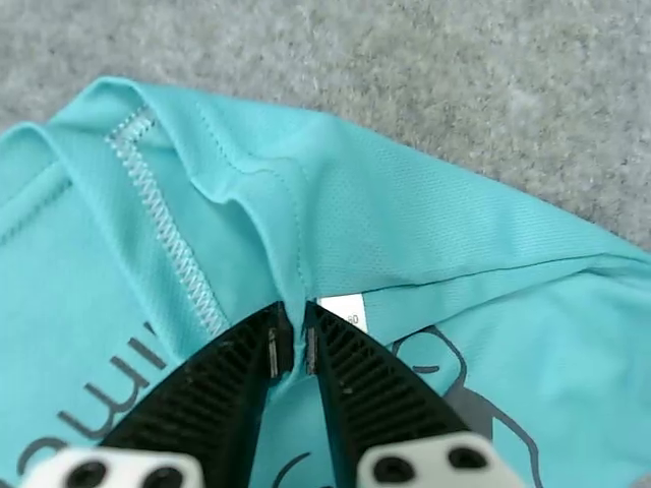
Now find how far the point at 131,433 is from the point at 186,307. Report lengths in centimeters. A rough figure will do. About 5cm.
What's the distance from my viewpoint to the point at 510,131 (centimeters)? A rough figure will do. About 18cm.
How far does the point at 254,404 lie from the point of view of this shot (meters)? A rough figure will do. About 0.10m.
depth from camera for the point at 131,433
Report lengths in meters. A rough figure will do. About 0.08m.
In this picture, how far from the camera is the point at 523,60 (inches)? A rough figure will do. About 7in.
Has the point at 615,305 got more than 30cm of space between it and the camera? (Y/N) N.
